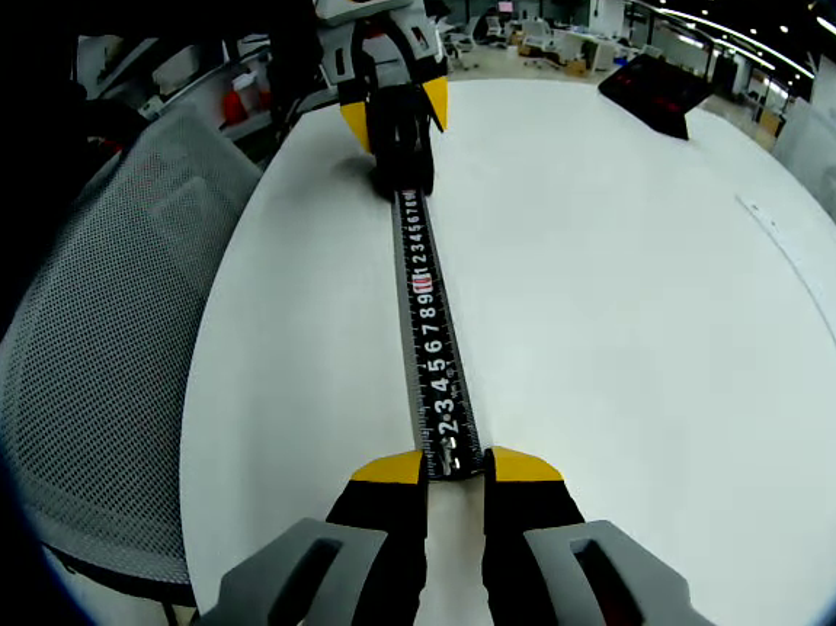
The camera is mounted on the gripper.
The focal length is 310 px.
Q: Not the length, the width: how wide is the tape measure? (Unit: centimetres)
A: approx. 2.6 cm
